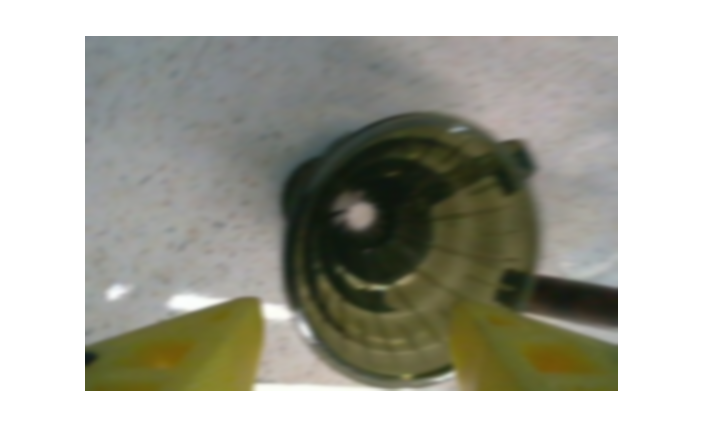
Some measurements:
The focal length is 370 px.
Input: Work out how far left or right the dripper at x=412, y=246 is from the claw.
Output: Right 30 millimetres
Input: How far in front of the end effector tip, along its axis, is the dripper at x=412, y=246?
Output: Around 95 millimetres
